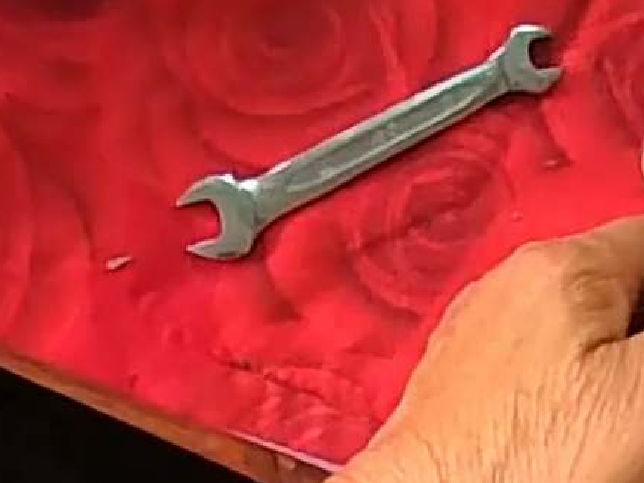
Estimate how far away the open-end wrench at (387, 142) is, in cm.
31.0
